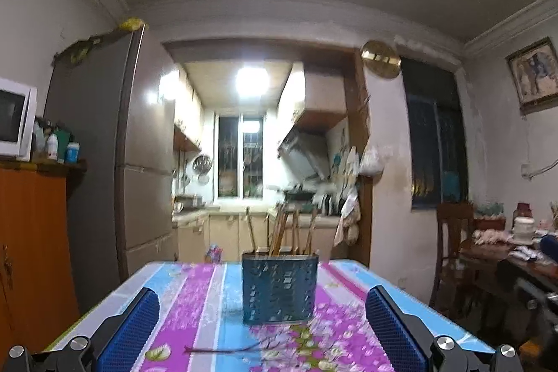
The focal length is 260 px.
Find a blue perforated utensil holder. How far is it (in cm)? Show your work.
Pixel: (279, 286)
Endpoints: (242, 289), (315, 289)
Size in pixels = 315 − 242 = 73 px
Real size ≈ 13.9 cm
Distance from the camera = focal length × real size / size in pixels = 260 × 13.9 / 73 = 49.5 cm
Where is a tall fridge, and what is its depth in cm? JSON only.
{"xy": [104, 96], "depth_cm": 91.9}
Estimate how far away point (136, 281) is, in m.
0.69
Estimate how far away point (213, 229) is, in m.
3.37
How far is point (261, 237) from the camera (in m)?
3.38
